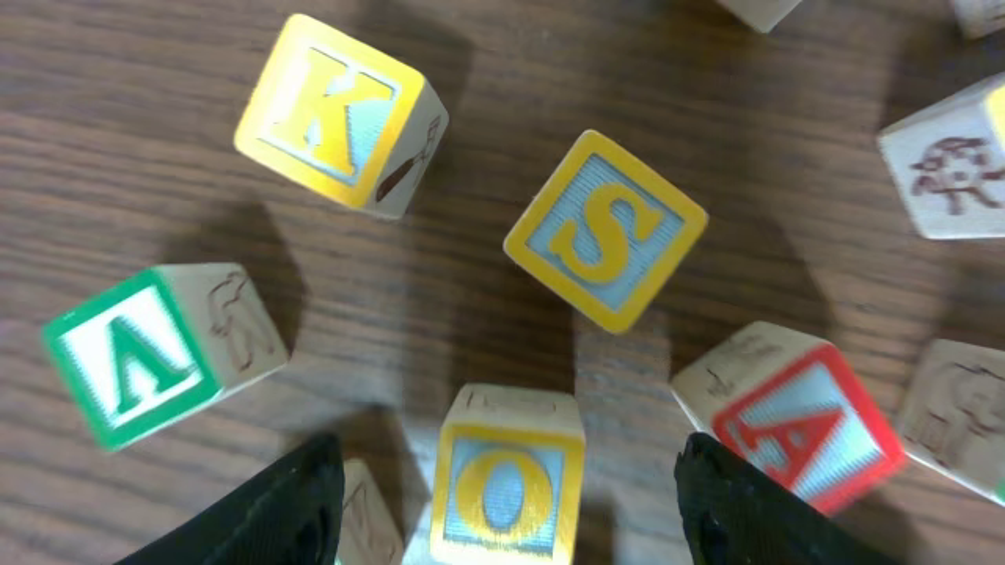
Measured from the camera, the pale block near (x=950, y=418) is 11.4cm away.
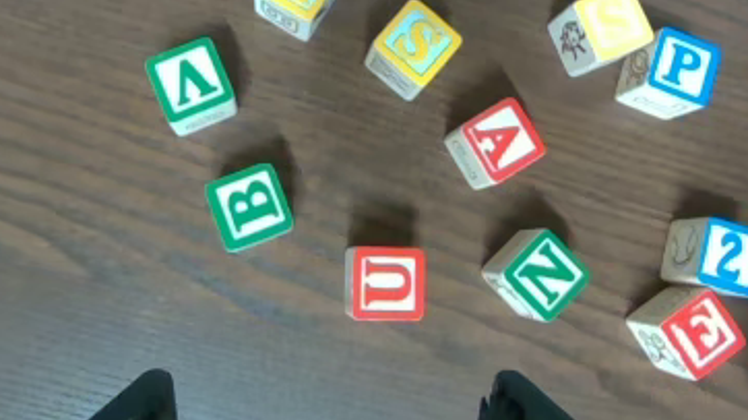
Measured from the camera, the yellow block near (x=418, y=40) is 29.5cm away.
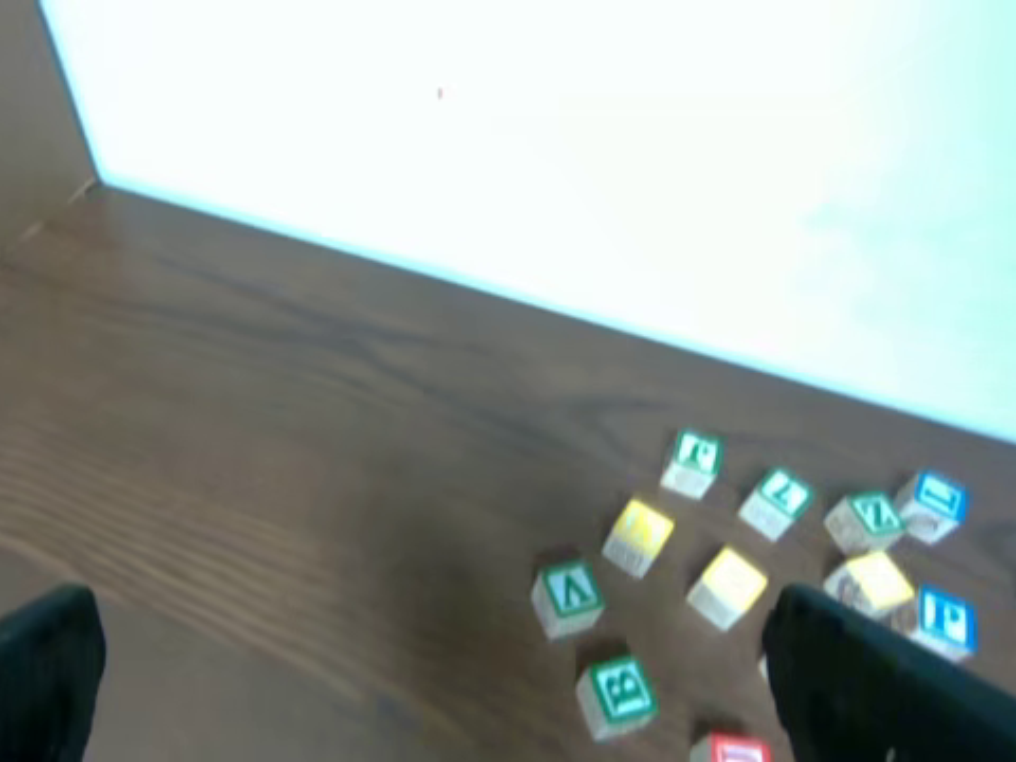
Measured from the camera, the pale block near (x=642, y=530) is 42.7cm away.
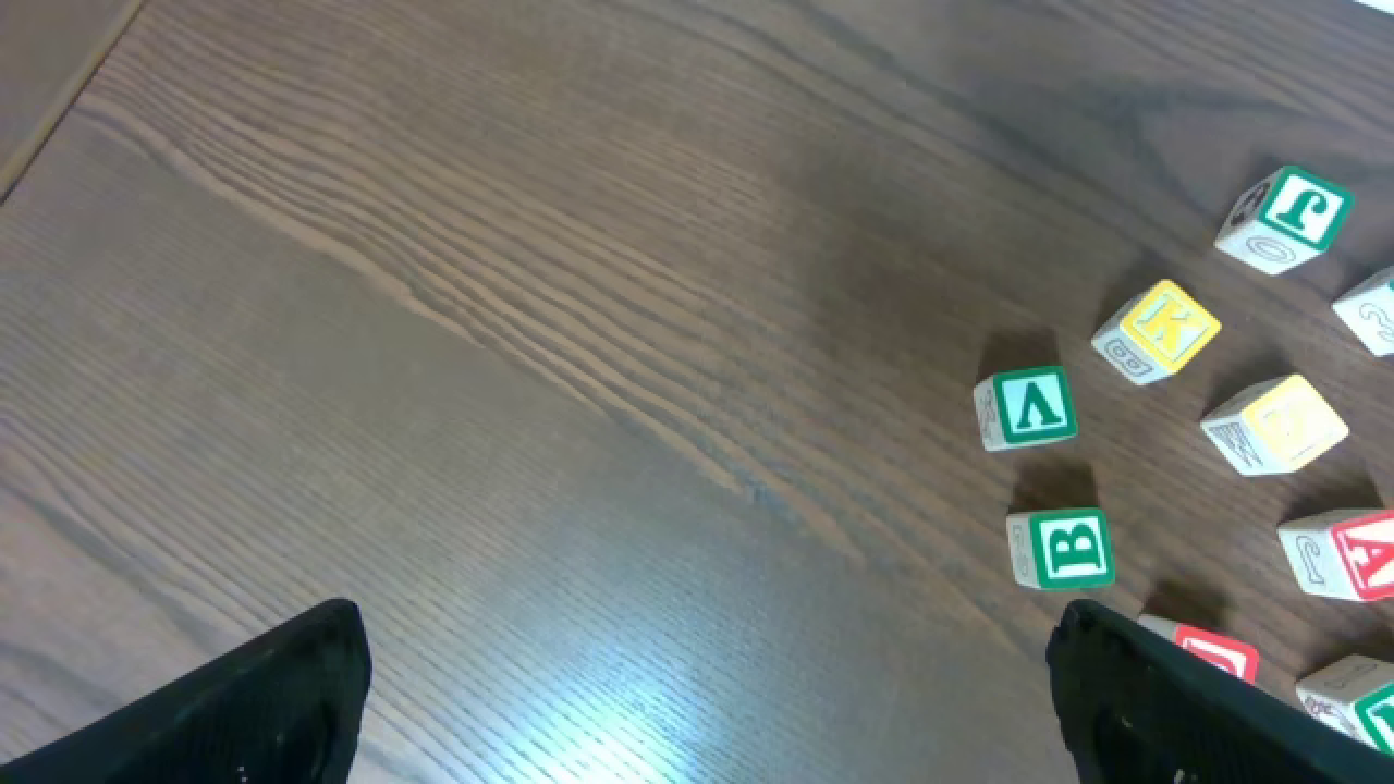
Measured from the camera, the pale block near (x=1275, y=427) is 28.1cm away.
